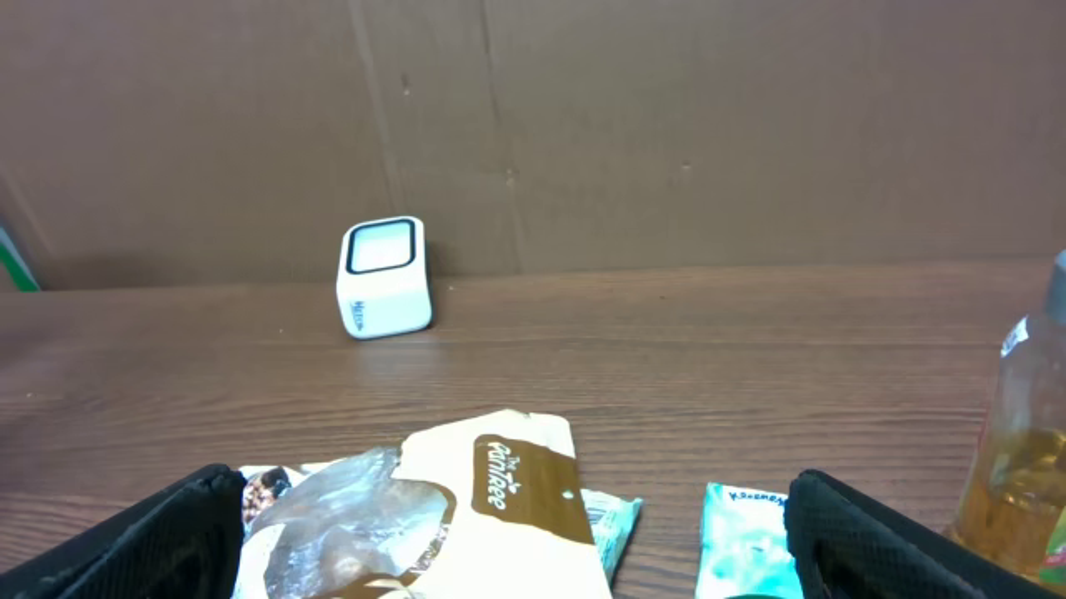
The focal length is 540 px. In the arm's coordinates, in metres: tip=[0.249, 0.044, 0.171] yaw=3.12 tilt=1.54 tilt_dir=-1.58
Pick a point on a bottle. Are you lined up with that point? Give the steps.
Bottle: at (1018, 475)
Spot straight below the gripper: below the picture
Offset right in the picture ≈ 0.181 m
Offset up in the picture ≈ 0.091 m
Picture right, in the arm's axes = (cos(yaw), sin(yaw)) = (cos(3.12), sin(3.12)) = (-1.000, 0.022)
Picture up, in the arm's axes = (-sin(yaw), cos(yaw)) = (-0.022, -1.000)
Move = offset right · picture right + offset up · picture up = 0.181 · (-1.000, 0.022) + 0.091 · (-0.022, -1.000) = (-0.183, -0.087) m
Goal = tip + move = (0.249, 0.044) + (-0.183, -0.087) = (0.066, -0.043) m
Length of the move = √((-0.183)² + (-0.087)²) = 0.203 m
Lined up (within 0.02 m)? 0.203 ≥ 0.02, so no
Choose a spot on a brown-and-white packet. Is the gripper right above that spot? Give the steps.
Brown-and-white packet: at (498, 498)
Spot straight below the gripper: below the picture
Offset right in the picture ≈ -0.034 m
Offset up in the picture ≈ 0.130 m
Picture right, in the arm's axes = (cos(yaw), sin(yaw)) = (cos(3.12), sin(3.12)) = (-1.000, 0.022)
Picture up, in the arm's axes = (-sin(yaw), cos(yaw)) = (-0.022, -1.000)
Move = offset right · picture right + offset up · picture up = -0.034 · (-1.000, 0.022) + 0.130 · (-0.022, -1.000) = (0.031, -0.131) m
Goal = tip + move = (0.249, 0.044) + (0.031, -0.131) = (0.280, -0.087) m
Length of the move = √(0.031² + (-0.131)²) = 0.135 m
Lined up (within 0.02 m)? 0.135 ≥ 0.02, so no
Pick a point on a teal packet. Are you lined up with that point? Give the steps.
Teal packet: at (752, 541)
Spot straight below the gripper: below the picture
Offset right in the picture ≈ 0.088 m
Offset up in the picture ≈ 0.110 m
Picture right, in the arm's axes = (cos(yaw), sin(yaw)) = (cos(3.12), sin(3.12)) = (-1.000, 0.022)
Picture up, in the arm's axes = (-sin(yaw), cos(yaw)) = (-0.022, -1.000)
Move = offset right · picture right + offset up · picture up = 0.088 · (-1.000, 0.022) + 0.110 · (-0.022, -1.000) = (-0.090, -0.108) m
Goal = tip + move = (0.249, 0.044) + (-0.090, -0.108) = (0.159, -0.064) m
Length of the move = √((-0.090)² + (-0.108)²) = 0.141 m
Lined up (within 0.02 m)? 0.141 ≥ 0.02, so no
